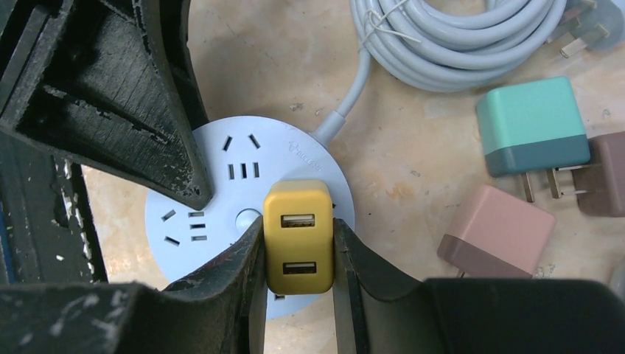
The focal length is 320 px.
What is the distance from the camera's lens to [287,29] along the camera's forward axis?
0.212m

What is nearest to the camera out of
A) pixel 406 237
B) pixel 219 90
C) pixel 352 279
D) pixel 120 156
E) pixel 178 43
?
pixel 352 279

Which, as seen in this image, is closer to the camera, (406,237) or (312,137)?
(312,137)

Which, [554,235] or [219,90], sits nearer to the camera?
[554,235]

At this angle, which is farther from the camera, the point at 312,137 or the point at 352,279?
the point at 312,137

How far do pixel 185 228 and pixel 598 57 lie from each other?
246mm

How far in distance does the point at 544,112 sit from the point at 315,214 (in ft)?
0.425

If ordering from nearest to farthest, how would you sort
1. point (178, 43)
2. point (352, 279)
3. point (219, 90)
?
point (352, 279)
point (178, 43)
point (219, 90)

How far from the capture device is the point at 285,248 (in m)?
0.102

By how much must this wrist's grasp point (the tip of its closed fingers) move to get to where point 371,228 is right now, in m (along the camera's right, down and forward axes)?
(0.039, 0.010, 0.043)

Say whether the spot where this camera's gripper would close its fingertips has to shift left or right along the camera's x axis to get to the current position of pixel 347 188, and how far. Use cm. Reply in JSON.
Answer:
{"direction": "right", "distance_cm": 2.1}

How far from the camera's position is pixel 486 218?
0.158 metres

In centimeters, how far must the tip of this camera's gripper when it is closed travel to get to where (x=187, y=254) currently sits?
6.4

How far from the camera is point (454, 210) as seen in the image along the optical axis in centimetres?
18.5

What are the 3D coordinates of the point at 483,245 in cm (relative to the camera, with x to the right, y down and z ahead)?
(8.4, 3.3, 15.6)

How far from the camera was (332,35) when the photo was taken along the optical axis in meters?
0.206

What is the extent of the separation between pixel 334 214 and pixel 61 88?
0.416 feet

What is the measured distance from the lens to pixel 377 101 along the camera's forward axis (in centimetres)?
19.8

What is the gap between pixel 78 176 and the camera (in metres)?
0.231

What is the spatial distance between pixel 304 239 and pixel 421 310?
0.080 metres

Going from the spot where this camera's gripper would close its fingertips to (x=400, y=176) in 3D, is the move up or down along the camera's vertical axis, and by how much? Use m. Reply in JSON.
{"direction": "up", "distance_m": 0.022}

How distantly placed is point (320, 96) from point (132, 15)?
11.2 cm

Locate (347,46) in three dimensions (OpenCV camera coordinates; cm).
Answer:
(2.2, -8.5, 20.4)

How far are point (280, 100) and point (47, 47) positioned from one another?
122 mm

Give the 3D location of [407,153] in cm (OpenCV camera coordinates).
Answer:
(5.7, -1.6, 19.2)

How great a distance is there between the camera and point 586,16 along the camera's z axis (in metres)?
0.181

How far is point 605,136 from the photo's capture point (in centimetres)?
15.4
